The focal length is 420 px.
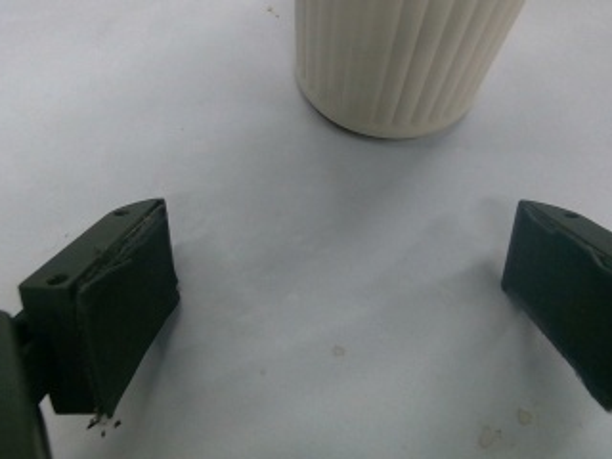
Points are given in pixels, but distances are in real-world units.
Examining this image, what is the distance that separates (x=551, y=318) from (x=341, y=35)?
3.02 inches

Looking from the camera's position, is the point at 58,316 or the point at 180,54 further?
the point at 180,54

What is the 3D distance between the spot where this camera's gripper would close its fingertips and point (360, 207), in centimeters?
0.9

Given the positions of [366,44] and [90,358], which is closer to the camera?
[90,358]

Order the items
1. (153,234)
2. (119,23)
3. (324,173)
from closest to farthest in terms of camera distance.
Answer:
(153,234) → (324,173) → (119,23)

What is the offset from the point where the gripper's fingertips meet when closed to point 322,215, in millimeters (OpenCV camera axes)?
(-8, -6, 1)

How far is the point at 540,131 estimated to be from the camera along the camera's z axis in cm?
12.3

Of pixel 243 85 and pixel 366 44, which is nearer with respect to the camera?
pixel 366 44

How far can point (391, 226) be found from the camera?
0.363 ft

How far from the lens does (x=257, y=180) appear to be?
116 millimetres

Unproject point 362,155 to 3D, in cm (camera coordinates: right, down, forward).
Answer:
(1.6, -2.1, 11.9)

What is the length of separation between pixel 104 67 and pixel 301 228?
8.4 cm

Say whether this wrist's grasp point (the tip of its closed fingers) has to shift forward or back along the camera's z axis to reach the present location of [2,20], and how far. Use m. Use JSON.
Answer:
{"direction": "forward", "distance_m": 0.029}

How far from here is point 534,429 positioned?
9.1 cm

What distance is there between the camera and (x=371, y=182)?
4.56 inches

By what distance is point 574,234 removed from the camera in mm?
75

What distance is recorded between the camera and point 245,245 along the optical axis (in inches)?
4.27

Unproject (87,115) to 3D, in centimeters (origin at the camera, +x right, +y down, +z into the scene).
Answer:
(-6.6, -3.4, 12.5)

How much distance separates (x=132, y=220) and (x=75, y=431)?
0.048m

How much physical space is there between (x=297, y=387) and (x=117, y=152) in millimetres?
82

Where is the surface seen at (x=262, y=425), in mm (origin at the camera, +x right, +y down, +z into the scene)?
(-9, 43, 92)

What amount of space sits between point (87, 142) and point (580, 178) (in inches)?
5.60

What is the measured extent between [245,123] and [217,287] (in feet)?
0.165

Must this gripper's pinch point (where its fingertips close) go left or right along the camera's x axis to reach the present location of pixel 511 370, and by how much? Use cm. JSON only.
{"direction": "right", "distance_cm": 3.6}

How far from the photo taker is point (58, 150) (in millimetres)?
120

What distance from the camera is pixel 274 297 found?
103 millimetres

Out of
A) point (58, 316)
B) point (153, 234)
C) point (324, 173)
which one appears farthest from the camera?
point (324, 173)
